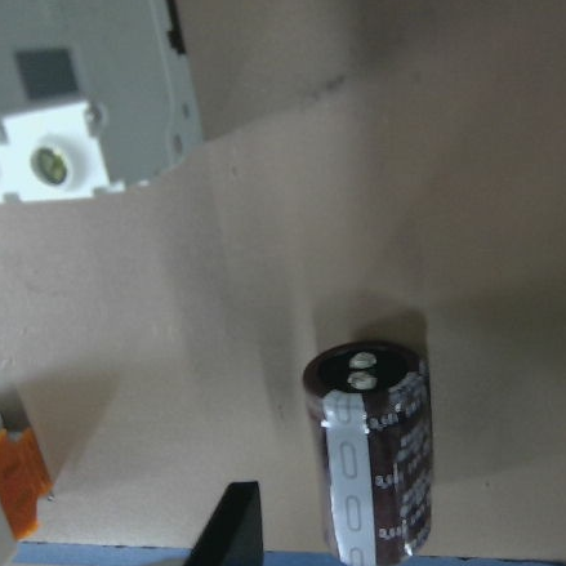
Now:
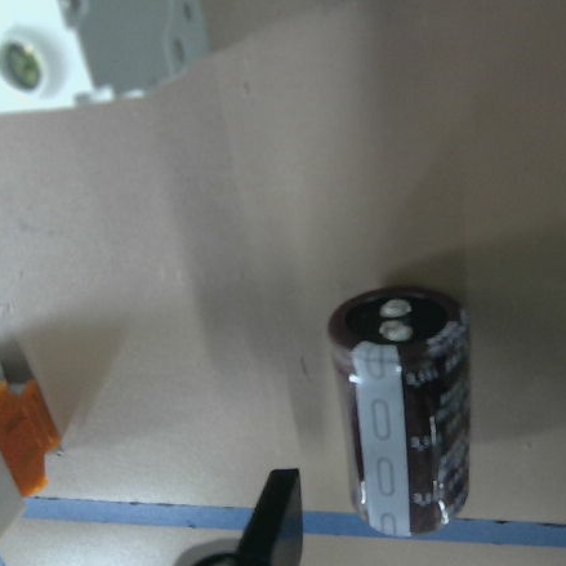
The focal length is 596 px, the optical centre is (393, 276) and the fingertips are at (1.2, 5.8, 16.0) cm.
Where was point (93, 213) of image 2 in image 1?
[94, 276]
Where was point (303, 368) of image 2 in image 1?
[281, 415]
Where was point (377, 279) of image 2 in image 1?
[347, 334]
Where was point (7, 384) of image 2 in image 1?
[5, 432]
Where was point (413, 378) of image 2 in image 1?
[377, 422]
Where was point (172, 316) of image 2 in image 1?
[162, 368]
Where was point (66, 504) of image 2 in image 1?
[54, 549]
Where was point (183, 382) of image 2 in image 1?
[170, 429]
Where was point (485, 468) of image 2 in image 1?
[448, 507]
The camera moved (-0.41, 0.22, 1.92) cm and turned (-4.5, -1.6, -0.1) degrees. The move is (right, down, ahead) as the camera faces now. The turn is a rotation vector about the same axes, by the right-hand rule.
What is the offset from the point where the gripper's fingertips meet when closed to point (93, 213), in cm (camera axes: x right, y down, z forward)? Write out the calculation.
Match in image 1: (94, 276)
Lens distortion: small
With the camera's turn undone = (94, 276) rotated by (4.5, 1.6, 0.1) degrees = (114, 229)
Parallax in x = 114 - 93 = 21 px
Pixels from centre = 114 - 393 = -279 px
Depth = (focal length * move right - pixels from centre * move ahead) / parallax = (596 * (-0.41) - (-279) * 1.92) / 21 = (-244.36 - (-535.68)) / 21 = 291.32 / 21 = 13.9 cm
Right of the camera = (x - centre x) * depth / focal length = (93 - 393) * 13.9 / 596 = -7.0 cm
Down from the camera = (y - centre y) * depth / focal length = (213 - 276) * 13.9 / 596 = -1.5 cm
Offset = (right, down, depth) - fingertips = (-7.0, -1.5, 13.9) - (1.2, 5.8, 16.0) = (-8.2, -7.3, -2.1) cm
Between the fingers? no
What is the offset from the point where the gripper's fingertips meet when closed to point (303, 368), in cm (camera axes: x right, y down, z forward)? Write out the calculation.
Match in image 1: (281, 415)
Lens distortion: small
With the camera's turn undone = (281, 415) rotated by (4.5, 1.6, 0.1) degrees = (299, 366)
Parallax in x = 299 - 303 = -4 px, too small to triangulate
Depth by eye ≈ 15.7 cm
Right of the camera = (x - centre x) * depth / focal length = (303 - 393) * 15.7 / 596 = -2.4 cm
Down from the camera = (y - centre y) * depth / focal length = (368 - 276) * 15.7 / 596 = 2.4 cm
Offset = (right, down, depth) - fingertips = (-2.4, 2.4, 15.7) - (1.2, 5.8, 16.0) = (-3.6, -3.4, -0.3) cm
Between the fingers? no
